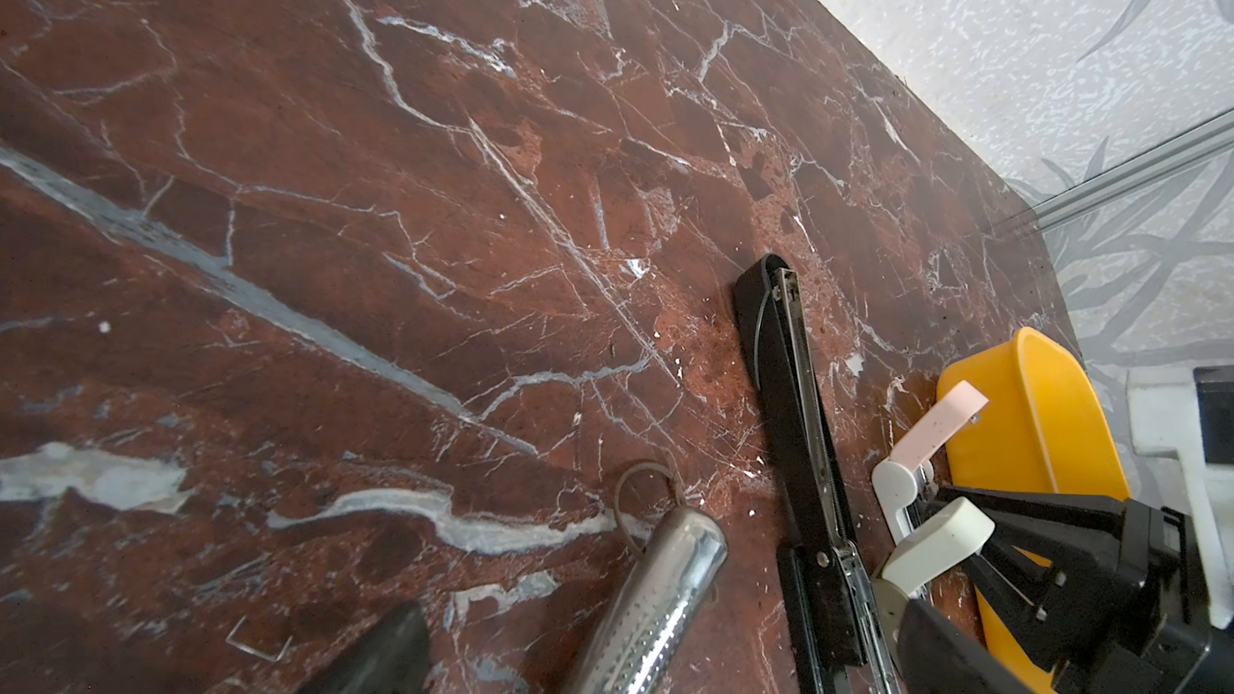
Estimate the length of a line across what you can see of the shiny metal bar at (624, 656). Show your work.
Real size ≈ 2.4 cm
Edge pixels: (592, 638), (660, 677)
Apparent size = √((660 - 592)² + (677 - 638)²) = 78 px
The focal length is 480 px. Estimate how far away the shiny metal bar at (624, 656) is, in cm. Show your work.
Depth = focal length · real size / apparent size = 480 · 2.4 / 78 = 14.8 cm
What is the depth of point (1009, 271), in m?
0.58
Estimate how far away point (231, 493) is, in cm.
12.7
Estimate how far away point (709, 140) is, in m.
0.30
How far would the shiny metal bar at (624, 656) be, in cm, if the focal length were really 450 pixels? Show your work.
Depth = focal length · real size / apparent size = 450 · 2.4 / 78 = 13.8 cm
